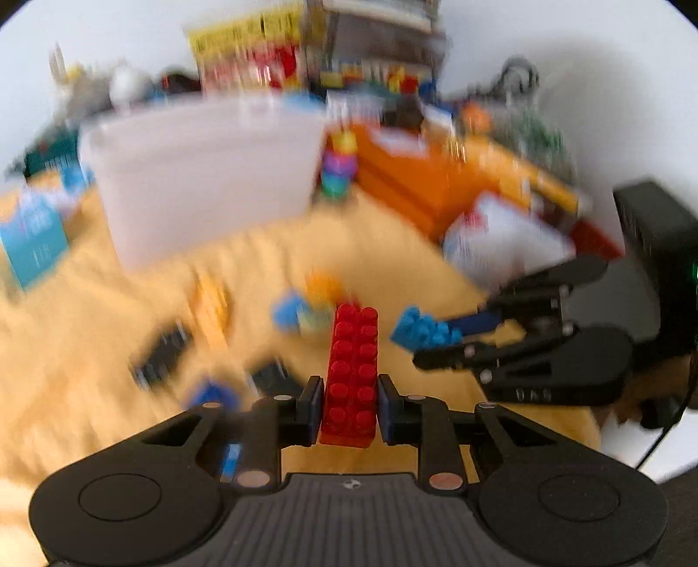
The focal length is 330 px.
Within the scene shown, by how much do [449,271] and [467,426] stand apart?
0.931 feet

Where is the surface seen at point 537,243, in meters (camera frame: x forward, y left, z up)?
(0.304, -0.203, 0.072)

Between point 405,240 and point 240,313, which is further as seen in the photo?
point 405,240

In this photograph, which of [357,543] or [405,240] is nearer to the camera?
[357,543]

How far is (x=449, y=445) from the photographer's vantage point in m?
0.072

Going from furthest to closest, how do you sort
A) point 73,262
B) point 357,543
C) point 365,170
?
1. point 365,170
2. point 73,262
3. point 357,543

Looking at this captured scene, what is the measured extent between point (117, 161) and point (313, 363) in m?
0.225

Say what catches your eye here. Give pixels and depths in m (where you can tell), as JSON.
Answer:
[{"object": "long red brick", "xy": [352, 371], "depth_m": 0.139}, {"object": "white bin", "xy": [205, 175], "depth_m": 0.254}, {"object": "blue brick", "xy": [425, 334]}, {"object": "yellow cloth", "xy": [109, 327], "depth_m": 0.217}]

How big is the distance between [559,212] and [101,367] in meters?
0.650

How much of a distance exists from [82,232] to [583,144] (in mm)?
728

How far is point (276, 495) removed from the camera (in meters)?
0.055

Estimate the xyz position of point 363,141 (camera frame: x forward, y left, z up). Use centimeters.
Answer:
(43.8, -2.2, 25.1)

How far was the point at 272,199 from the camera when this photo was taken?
13.04 inches

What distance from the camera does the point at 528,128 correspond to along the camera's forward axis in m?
0.374

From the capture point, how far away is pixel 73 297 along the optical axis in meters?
0.226

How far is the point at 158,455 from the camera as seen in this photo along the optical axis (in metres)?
0.061

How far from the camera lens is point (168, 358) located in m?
0.207

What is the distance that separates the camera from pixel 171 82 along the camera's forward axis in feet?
1.438
